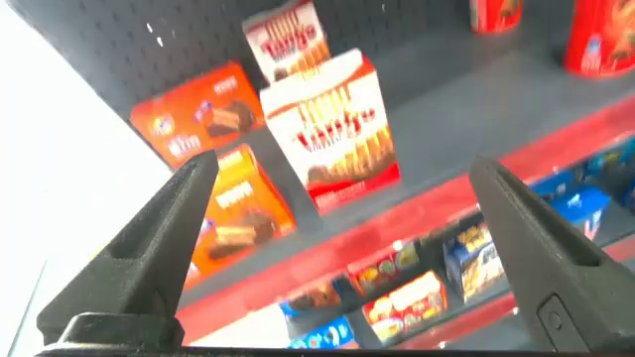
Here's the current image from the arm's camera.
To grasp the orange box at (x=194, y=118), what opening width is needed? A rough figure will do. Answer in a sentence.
That'd be about 101 millimetres.

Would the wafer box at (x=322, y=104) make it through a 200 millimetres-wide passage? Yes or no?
yes

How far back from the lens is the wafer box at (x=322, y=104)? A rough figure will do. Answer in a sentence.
It's 254 millimetres away.

